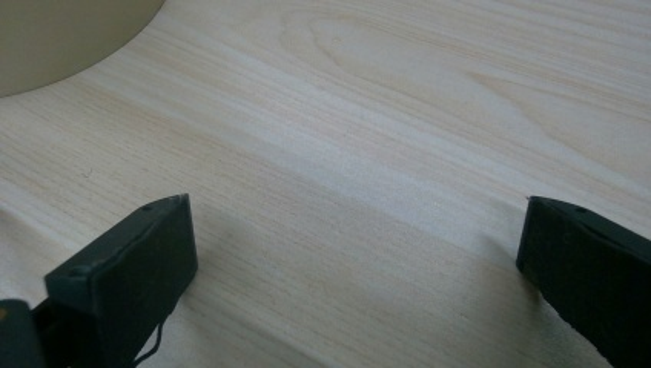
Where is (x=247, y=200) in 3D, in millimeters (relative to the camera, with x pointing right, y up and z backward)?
(-24, -5, -106)

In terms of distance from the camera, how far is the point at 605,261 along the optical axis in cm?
6.1

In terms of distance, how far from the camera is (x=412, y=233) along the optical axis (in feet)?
0.33

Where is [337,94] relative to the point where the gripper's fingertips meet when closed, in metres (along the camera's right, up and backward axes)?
(-0.004, 0.040, -0.014)

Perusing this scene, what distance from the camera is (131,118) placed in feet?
0.40

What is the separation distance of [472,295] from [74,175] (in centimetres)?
13.0

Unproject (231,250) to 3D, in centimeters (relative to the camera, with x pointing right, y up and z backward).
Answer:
(-2.8, -2.0, -9.9)

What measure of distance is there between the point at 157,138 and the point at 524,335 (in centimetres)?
12.9

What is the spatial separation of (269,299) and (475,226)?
0.214 ft

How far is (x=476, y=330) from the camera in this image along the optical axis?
0.291ft

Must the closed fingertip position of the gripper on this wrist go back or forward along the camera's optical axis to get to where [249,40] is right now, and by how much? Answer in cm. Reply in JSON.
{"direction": "forward", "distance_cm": 2.7}

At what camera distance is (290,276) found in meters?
0.10

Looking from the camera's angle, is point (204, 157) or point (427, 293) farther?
point (204, 157)

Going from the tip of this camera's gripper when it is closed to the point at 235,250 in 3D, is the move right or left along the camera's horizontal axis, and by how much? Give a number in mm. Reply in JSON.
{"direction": "left", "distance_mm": 35}

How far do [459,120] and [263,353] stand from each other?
0.10 metres

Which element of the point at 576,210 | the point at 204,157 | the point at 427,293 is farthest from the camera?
the point at 204,157

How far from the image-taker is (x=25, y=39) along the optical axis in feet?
0.38

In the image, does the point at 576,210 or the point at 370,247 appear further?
the point at 370,247

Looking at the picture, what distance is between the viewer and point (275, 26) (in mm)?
143

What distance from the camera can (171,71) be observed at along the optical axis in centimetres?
13.2

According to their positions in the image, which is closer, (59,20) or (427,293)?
(427,293)

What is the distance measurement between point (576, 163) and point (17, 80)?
20.2 centimetres

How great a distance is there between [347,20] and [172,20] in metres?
0.08

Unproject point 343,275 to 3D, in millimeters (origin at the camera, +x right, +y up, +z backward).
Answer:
(5, -26, -95)

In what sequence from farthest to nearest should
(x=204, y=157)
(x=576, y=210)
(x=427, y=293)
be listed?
(x=204, y=157) > (x=427, y=293) > (x=576, y=210)

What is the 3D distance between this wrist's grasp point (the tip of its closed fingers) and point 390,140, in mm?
26

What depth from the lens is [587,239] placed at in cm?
6.5
